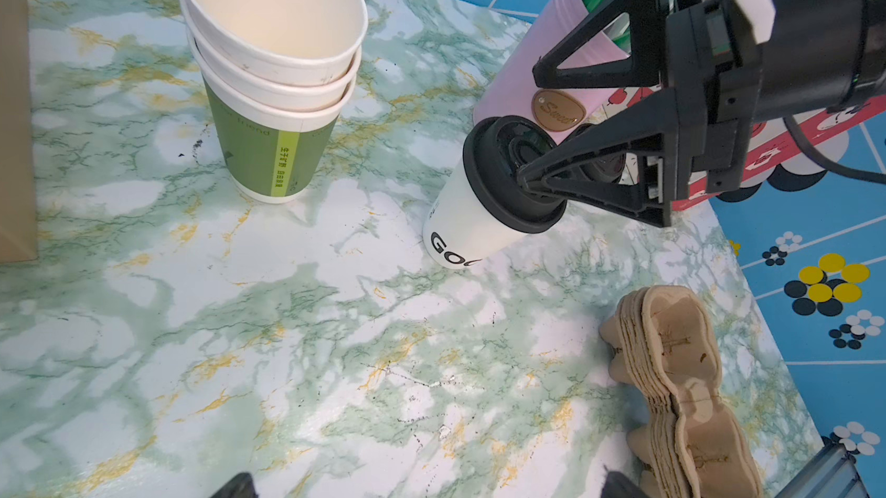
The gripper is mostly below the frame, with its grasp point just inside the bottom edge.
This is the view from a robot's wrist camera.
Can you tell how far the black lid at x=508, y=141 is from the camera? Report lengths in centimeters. Around 24.6 centimeters.
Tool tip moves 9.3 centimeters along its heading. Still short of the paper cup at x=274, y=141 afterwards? yes
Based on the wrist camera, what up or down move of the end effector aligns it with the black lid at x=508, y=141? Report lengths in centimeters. The black lid at x=508, y=141 is 6.5 centimeters up.
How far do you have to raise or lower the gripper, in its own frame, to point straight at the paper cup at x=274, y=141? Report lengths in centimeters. Target offset 6.8 centimeters up.
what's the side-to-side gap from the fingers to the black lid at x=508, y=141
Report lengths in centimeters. 6.1 centimeters to the right or so.
